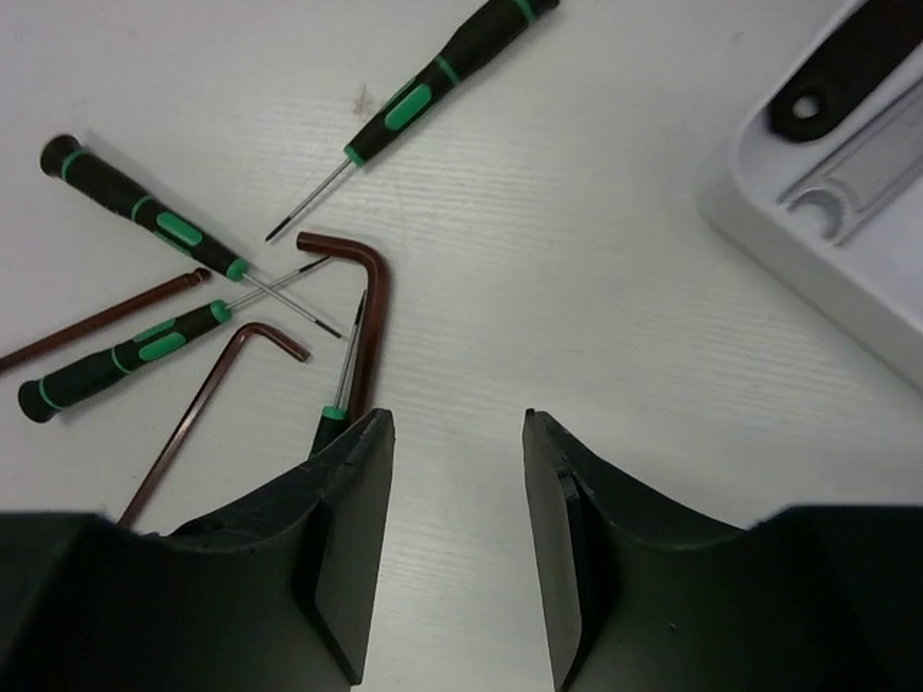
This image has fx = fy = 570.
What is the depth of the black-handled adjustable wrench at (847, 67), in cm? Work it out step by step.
True span ~ 2.4 cm
Edges: (823, 43), (872, 92)
Apparent span = sqrt((872 - 823)**2 + (92 - 43)**2) = 69 px
Depth = focal length * true span / apparent span = 570 * 2.4 / 69 = 19.8 cm
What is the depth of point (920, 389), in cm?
20.0
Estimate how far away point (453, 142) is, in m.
0.22
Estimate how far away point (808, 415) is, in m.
0.21
